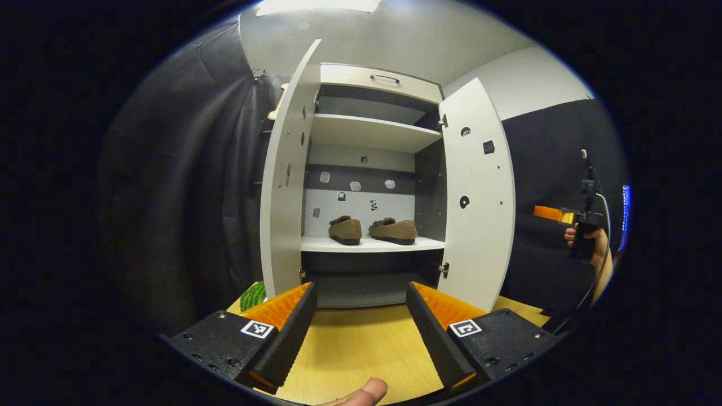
For this image, is the camera closer to the white shoe cabinet at (372, 132) or not, when compared with pixel (353, 210)?
Answer:
yes
What is the distance between the camera and pixel (429, 135)? A rough figure will do. Tell me briefly.
Answer:
The depth is 0.61 meters.
Find the depth of pixel (271, 227). A rough figure will do. Tell me briefly.
Answer:
Roughly 0.21 meters.
what depth is pixel (355, 286) at
A rough figure will do. Tell me briefly.
Answer:
About 0.57 meters.
